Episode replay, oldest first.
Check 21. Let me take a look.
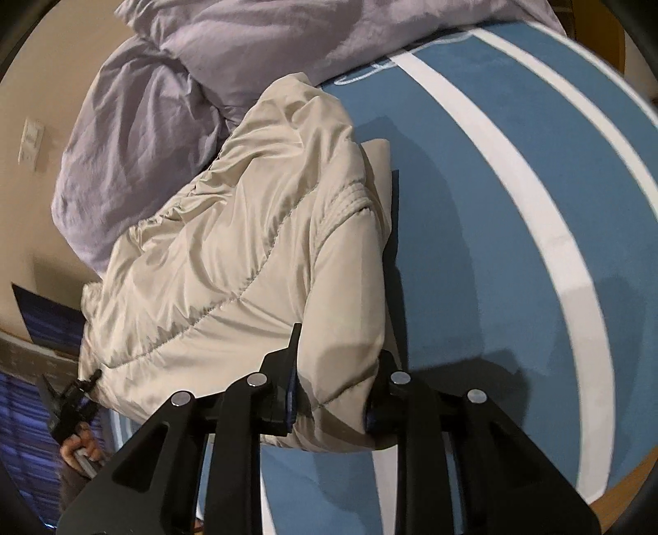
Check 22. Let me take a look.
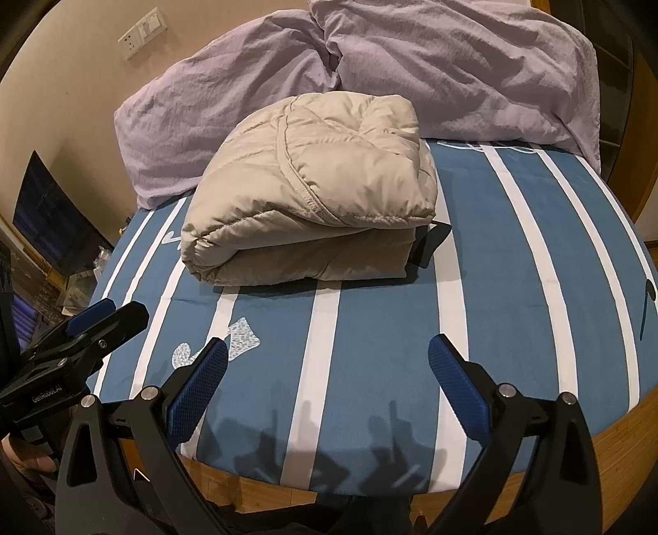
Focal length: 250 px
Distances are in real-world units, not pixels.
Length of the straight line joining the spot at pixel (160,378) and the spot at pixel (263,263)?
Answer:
about 21.9 cm
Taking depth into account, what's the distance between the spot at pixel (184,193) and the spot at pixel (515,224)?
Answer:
about 67.8 cm
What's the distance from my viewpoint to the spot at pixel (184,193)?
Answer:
about 53.6 cm
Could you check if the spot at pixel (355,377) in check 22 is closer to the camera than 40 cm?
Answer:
yep
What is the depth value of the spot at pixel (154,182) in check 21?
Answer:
about 33.9 cm
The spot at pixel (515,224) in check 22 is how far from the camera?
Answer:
about 26.2 cm
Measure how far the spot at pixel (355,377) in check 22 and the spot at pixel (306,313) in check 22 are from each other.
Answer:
about 8.8 cm
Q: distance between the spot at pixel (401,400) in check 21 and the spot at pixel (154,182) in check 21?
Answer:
about 46.0 cm
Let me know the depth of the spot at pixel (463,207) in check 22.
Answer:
about 29.9 cm
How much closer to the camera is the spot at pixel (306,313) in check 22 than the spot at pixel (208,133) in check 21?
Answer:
5.6 cm
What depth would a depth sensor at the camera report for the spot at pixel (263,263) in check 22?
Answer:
about 26.8 cm
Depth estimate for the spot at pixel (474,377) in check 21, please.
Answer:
about 9.3 cm
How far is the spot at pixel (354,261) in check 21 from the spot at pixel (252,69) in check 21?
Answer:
about 29.5 cm
